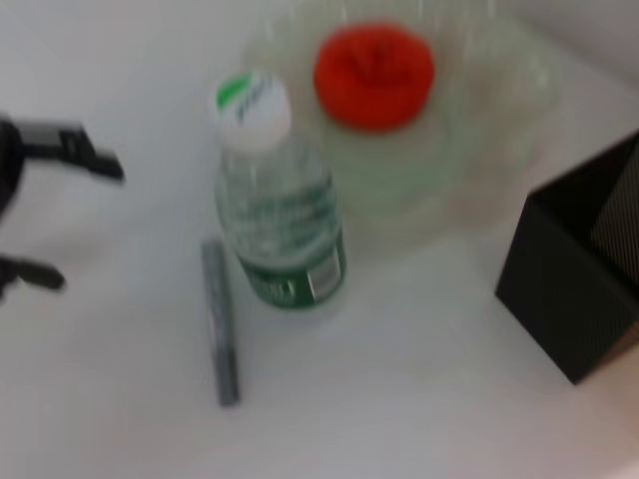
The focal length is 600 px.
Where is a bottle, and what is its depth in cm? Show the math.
Pixel: (276, 199)
Opposite edges: (217, 205), (330, 175)
Apparent span = sqrt((330 - 217)^2 + (205 - 175)^2) = 117 px
Physical span: about 5.6 cm
Depth = focal length * physical span / apparent span = 600 * 5.6 / 117 = 28.7 cm
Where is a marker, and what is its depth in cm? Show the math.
Pixel: (218, 294)
Opposite edges: (212, 240), (229, 406)
Apparent span = sqrt((229 - 212)^2 + (406 - 240)^2) = 167 px
Physical span: about 10.3 cm
Depth = focal length * physical span / apparent span = 600 * 10.3 / 167 = 37.0 cm
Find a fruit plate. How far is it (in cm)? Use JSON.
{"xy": [495, 89], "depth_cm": 41.4}
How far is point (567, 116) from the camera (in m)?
0.41
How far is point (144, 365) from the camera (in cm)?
34.5
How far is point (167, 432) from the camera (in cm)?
32.7
